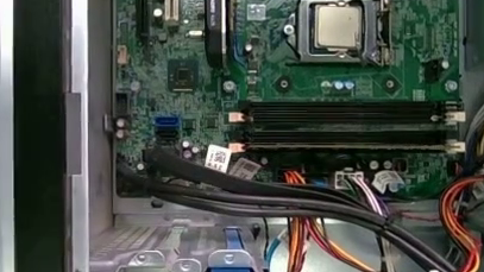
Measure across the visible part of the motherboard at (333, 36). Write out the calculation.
Real size: about 24.5 cm
Edges: (115, 36), (460, 36)
Size in pixels = 460 - 115 = 345 px
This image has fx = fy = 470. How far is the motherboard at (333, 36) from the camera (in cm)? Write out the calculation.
Depth = focal length * real size / size in pixels = 470 * 24.5 / 345 = 33.4 cm
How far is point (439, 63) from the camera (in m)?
0.32
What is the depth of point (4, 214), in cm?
34.9
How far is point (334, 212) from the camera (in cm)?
26.9
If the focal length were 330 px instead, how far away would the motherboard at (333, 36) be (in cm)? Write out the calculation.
Depth = focal length * real size / size in pixels = 330 * 24.5 / 345 = 23.4 cm
